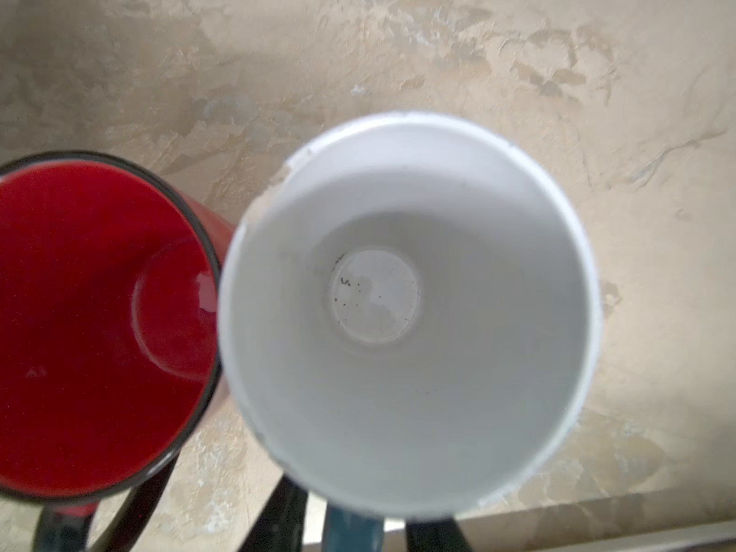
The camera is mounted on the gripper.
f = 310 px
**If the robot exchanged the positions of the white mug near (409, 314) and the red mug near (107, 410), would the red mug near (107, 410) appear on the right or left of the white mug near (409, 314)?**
Right.

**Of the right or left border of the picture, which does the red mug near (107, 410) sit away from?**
Right.

